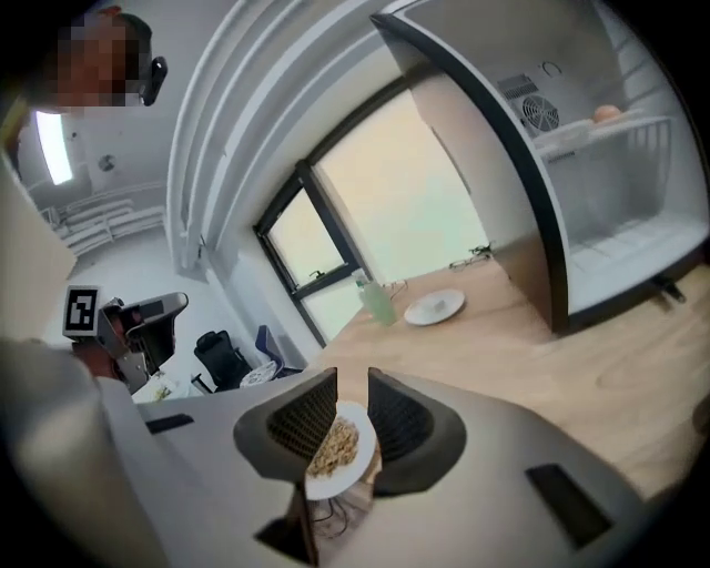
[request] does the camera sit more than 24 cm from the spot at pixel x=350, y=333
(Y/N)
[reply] Y
